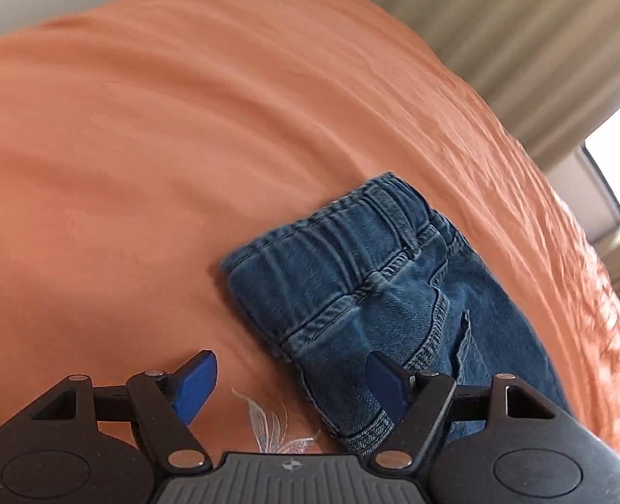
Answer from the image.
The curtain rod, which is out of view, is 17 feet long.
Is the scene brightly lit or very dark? Brightly lit
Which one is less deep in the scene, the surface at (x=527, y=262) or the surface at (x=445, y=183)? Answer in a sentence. Of the surface at (x=527, y=262) and the surface at (x=445, y=183), nearest the camera position is the surface at (x=445, y=183).
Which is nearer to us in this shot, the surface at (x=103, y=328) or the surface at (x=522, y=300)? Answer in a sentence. Comparing how far the surface at (x=103, y=328) and the surface at (x=522, y=300) are from the camera, the nearer is the surface at (x=103, y=328).
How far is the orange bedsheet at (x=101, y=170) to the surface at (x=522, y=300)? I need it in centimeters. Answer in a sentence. The estimated distance from the surface at (x=522, y=300) to the orange bedsheet at (x=101, y=170) is 44.9 cm.
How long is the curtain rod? 17 feet
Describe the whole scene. A pair of dark blue jeans lies on a smooth orange sheet that has a pale leaf-like design on it. Black gripper parts with blue tips reach in from the bottom edge. Beige curtains and part of a bright window are in the top right.
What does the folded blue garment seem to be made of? Denim
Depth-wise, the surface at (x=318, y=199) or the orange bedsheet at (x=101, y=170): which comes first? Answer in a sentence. Between the surface at (x=318, y=199) and the orange bedsheet at (x=101, y=170), the one that comes first in depth is the orange bedsheet at (x=101, y=170).
